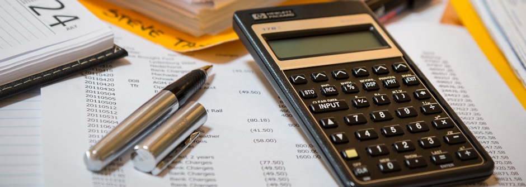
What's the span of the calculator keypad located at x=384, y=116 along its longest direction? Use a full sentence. End to end, the calculator keypad located at x=384, y=116 spans about 0.117 meters.
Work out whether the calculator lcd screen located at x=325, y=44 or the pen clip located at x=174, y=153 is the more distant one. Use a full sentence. Comparing how far the calculator lcd screen located at x=325, y=44 and the pen clip located at x=174, y=153 are from the camera, the farther is the calculator lcd screen.
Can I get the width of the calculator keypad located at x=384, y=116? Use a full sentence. A grasp on the calculator keypad located at x=384, y=116 requires a jaw opening of about 0.067 meters.
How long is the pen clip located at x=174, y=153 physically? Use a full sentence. The object referred to as the pen clip located at x=174, y=153 is roughly 0.034 meters long.
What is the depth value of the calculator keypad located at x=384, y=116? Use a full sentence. The calculator keypad located at x=384, y=116 sits 0.386 meters from the camera.
